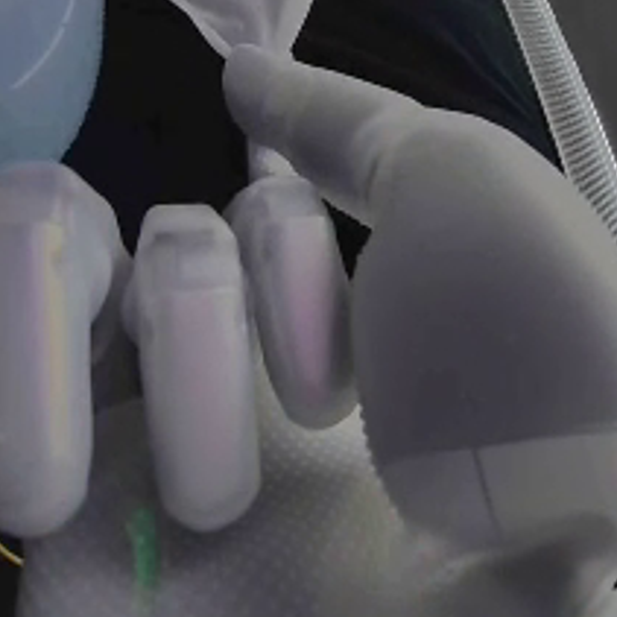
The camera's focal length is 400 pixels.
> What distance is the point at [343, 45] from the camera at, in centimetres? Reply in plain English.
The point at [343, 45] is at a depth of 98.5 cm.
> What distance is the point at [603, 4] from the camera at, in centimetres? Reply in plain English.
The point at [603, 4] is at a depth of 100.6 cm.
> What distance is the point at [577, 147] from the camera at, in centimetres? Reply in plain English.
The point at [577, 147] is at a depth of 124.3 cm.
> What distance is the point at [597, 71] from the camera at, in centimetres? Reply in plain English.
The point at [597, 71] is at a depth of 109.6 cm.
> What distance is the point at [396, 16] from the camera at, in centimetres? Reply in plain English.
The point at [396, 16] is at a depth of 110.1 cm.
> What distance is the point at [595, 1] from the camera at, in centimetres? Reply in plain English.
The point at [595, 1] is at a depth of 103.8 cm.
